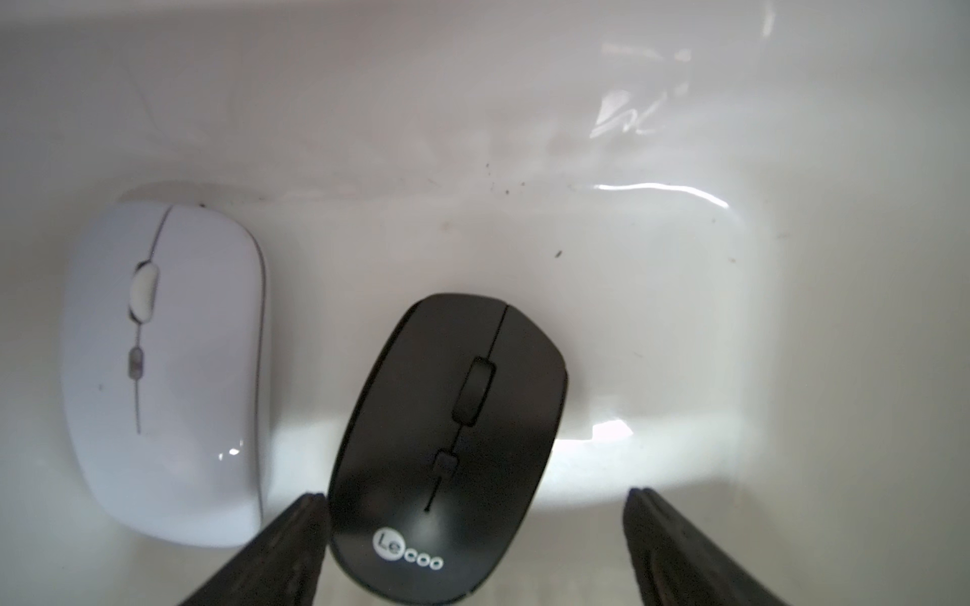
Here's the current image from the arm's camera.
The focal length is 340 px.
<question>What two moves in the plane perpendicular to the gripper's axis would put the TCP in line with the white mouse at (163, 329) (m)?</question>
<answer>0.083 m to the left, 0.043 m up</answer>
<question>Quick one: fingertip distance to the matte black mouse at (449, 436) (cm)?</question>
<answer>1.9 cm</answer>
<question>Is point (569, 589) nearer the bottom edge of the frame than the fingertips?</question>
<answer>yes</answer>
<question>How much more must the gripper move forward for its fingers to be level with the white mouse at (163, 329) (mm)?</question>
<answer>16 mm</answer>
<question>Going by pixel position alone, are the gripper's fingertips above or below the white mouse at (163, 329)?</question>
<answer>below</answer>
